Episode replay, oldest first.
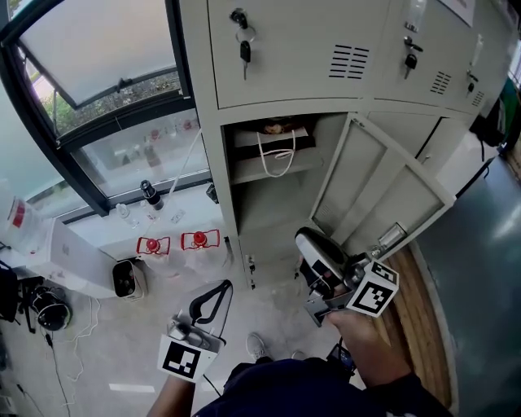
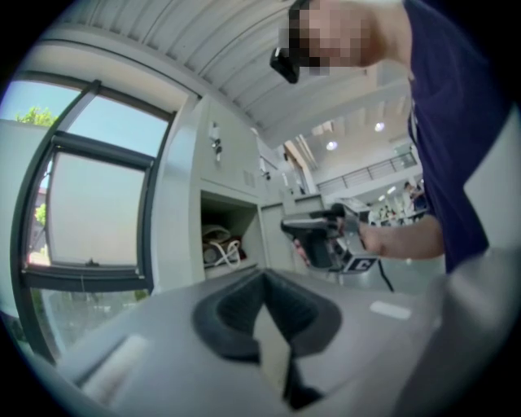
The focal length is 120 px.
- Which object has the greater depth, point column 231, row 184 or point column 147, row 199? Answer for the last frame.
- point column 147, row 199
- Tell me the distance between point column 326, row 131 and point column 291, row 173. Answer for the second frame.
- 514.3 centimeters
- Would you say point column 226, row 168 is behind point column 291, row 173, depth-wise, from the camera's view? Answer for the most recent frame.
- no
